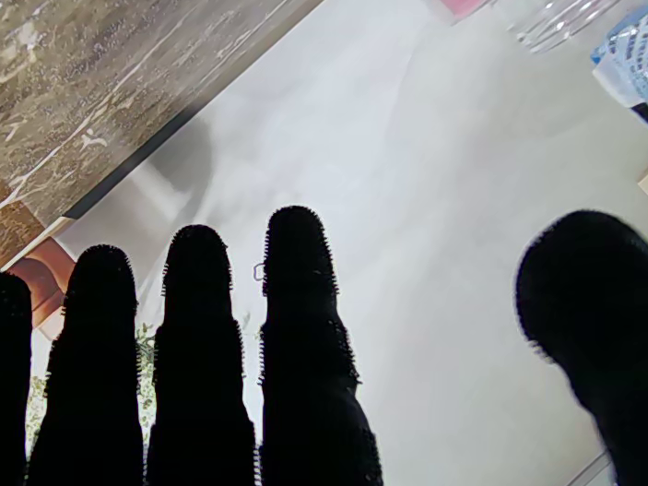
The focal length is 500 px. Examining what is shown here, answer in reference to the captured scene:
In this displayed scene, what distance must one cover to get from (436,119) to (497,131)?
0.074m

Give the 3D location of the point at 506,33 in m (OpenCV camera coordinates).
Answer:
(0.219, -0.261, 0.685)

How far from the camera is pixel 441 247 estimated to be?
659 mm

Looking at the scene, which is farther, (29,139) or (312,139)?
(312,139)

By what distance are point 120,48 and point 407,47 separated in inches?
18.95

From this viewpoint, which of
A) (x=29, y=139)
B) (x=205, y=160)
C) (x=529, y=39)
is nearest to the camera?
(x=529, y=39)

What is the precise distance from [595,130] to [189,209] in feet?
1.641

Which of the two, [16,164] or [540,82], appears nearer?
[16,164]

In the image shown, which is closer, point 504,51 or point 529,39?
point 529,39

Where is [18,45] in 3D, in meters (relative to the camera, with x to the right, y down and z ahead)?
(-0.116, -0.076, 0.171)

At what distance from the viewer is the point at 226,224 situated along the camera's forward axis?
23.75 inches

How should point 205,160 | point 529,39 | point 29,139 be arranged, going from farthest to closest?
point 205,160, point 29,139, point 529,39

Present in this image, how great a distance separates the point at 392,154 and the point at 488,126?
0.121 metres

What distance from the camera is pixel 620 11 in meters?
0.176

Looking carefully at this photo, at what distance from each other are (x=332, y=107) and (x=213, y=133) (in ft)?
0.493

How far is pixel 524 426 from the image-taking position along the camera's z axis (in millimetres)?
670

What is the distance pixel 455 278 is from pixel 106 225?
42.6cm

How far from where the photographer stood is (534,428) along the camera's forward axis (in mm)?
671

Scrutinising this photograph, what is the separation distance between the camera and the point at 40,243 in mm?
502

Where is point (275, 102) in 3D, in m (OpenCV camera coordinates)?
(-0.061, -0.173, 0.619)

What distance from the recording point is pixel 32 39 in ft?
0.573

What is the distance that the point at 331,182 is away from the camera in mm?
635

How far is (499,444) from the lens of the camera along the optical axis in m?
0.666
